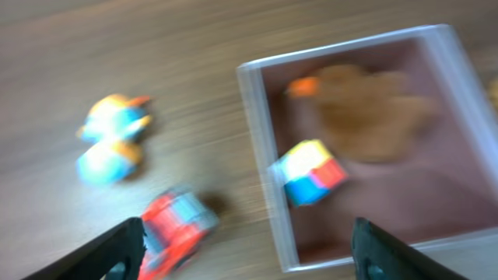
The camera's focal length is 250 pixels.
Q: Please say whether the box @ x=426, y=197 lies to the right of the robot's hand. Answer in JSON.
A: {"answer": true}
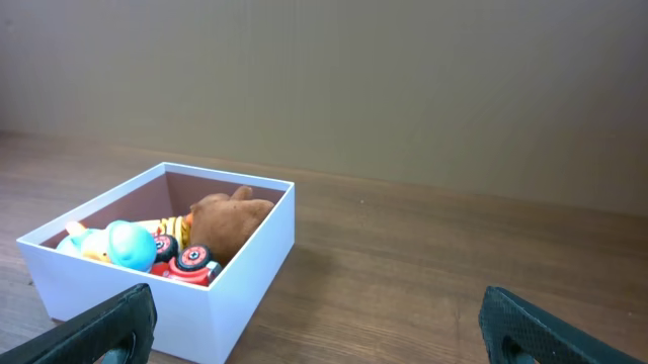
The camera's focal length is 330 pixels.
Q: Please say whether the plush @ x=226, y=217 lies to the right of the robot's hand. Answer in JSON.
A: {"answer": false}
